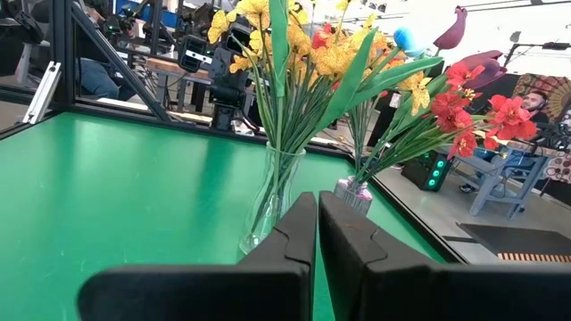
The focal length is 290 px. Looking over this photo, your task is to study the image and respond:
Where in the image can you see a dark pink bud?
(455, 28)

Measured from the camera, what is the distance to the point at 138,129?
2.139 ft

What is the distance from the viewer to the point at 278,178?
0.332 meters

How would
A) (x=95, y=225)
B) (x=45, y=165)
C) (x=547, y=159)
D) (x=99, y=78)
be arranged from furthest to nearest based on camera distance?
(x=547, y=159), (x=99, y=78), (x=45, y=165), (x=95, y=225)

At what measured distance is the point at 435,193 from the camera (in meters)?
3.223

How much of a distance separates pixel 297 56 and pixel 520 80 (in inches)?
159.17

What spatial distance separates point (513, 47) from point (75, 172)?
14.889 feet

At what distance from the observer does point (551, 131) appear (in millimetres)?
2867

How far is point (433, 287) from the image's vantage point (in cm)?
3.5

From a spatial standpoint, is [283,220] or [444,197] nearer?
[283,220]

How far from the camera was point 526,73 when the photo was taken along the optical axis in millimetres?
3282

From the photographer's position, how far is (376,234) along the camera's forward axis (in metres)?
0.070

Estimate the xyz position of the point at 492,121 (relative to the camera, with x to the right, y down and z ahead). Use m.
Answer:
(0.233, -0.041, 0.321)

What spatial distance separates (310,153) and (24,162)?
589mm

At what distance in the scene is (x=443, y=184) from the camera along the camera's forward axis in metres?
3.556

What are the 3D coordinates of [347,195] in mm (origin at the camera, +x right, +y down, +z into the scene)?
(103, 61, 469)

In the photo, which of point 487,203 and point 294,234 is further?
point 487,203

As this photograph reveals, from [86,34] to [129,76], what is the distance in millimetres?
127
